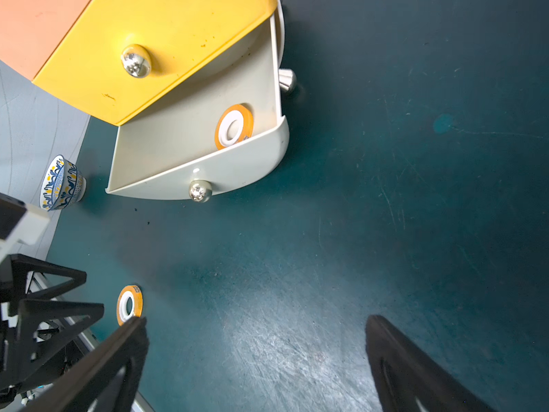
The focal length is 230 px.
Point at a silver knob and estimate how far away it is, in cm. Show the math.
Position in the image: (135, 56)
Endpoints: (123, 66), (149, 56)
Size in pixels = √((149 − 123)² + (66 − 56)²) = 28 px
Actual size ≈ 2.2 cm
Distance = focal length × actual size / size in pixels = 230 × 2.2 / 28 = 18.1 cm
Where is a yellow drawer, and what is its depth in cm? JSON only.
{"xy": [185, 32], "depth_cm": 18.3}
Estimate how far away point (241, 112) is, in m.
0.27
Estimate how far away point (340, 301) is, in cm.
19.4
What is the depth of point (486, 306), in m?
0.15
